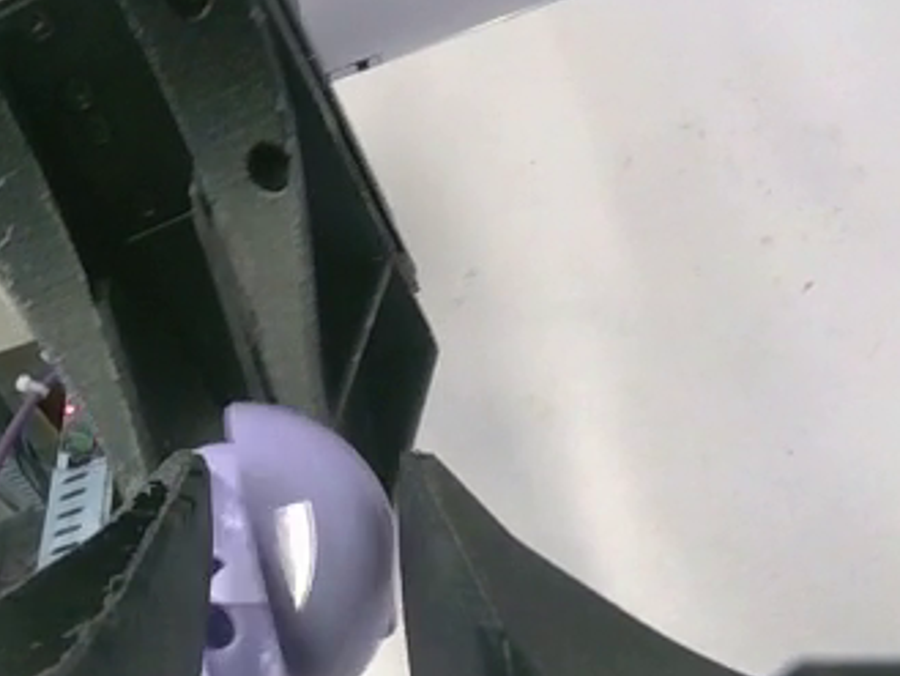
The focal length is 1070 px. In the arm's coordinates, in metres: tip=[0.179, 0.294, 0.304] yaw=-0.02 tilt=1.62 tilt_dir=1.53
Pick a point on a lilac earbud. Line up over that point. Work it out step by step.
Lilac earbud: pixel (302, 584)
Going straight down, the gripper lands at: (305, 473)
Offset right in the picture ≈ -0.003 m
Offset up in the picture ≈ -0.015 m
Picture right, in the arm's axes = (cos(yaw), sin(yaw)) = (cos(-0.02), sin(-0.02)) = (1.000, -0.020)
Picture up, in the arm's axes = (-sin(yaw), cos(yaw)) = (0.020, 1.000)
Move = offset right × picture right + offset up × picture up = -0.003 × (1.000, -0.020) + (-0.015) × (0.020, 1.000) = (-0.003, -0.015) m
New position = tip + move = (0.179, 0.294) + (-0.003, -0.015) = (0.176, 0.279) m
Distance to move = √((-0.003)² + (-0.015)²) = 0.015 m
Lined up to begin with (within 0.02 m)? 0.015 < 0.02, so yes
